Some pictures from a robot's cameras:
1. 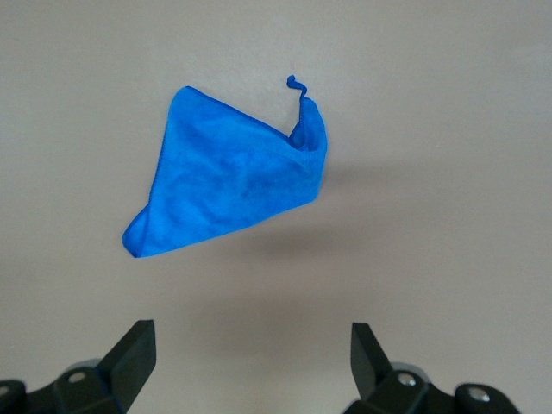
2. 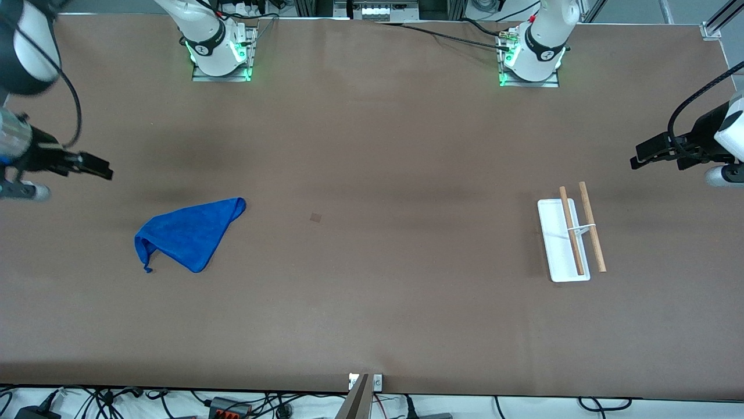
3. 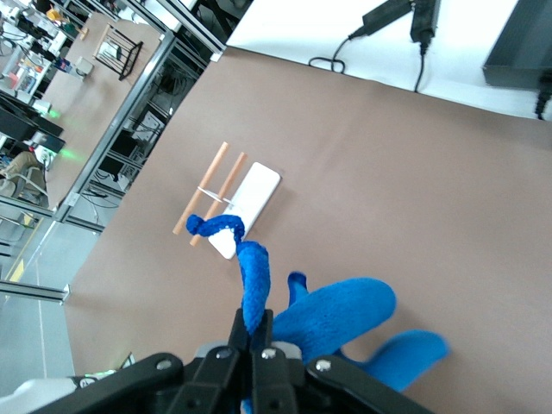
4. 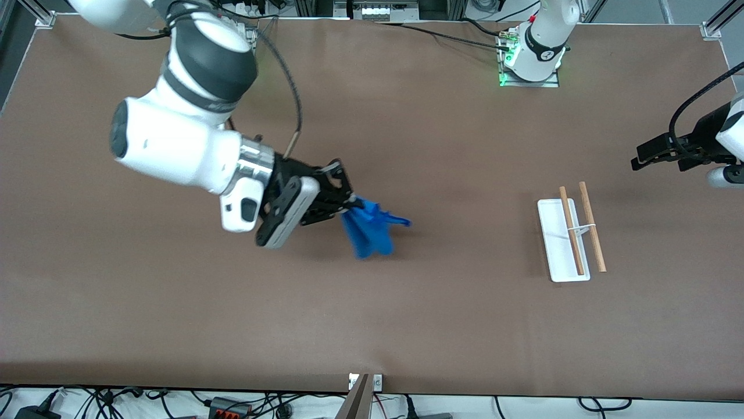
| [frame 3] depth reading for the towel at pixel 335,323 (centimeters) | 17.4 |
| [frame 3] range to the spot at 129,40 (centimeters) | 195.2 |
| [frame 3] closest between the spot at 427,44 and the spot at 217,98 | spot at 427,44 |
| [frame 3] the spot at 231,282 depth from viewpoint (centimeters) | 79.1 |
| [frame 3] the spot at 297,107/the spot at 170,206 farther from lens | spot at 170,206 |
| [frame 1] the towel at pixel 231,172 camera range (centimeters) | 44.1 |
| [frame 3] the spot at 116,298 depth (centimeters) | 109.8 |
